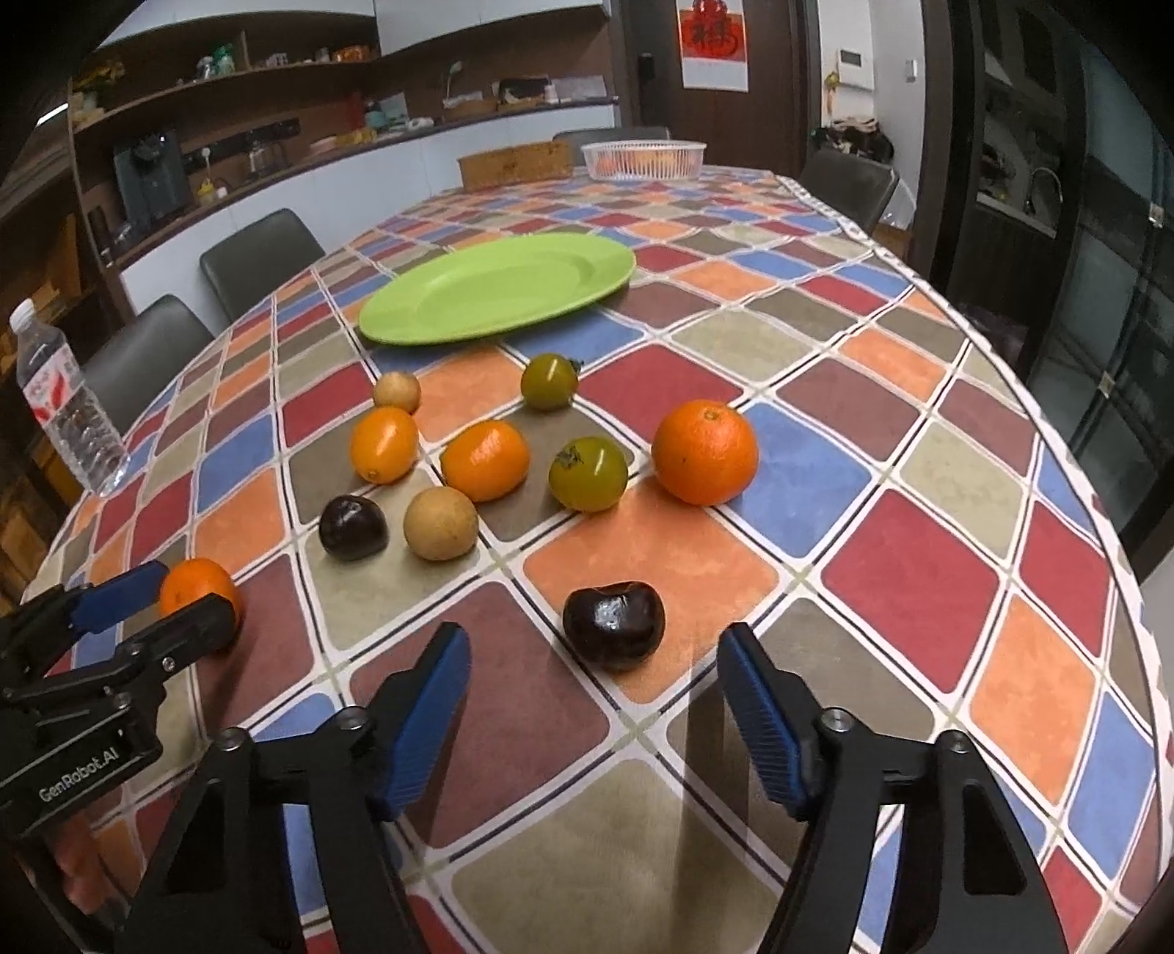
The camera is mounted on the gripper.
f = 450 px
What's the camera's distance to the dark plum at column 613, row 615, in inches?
Roughly 4.7 in
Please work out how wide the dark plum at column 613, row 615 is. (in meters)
Roughly 0.028 m
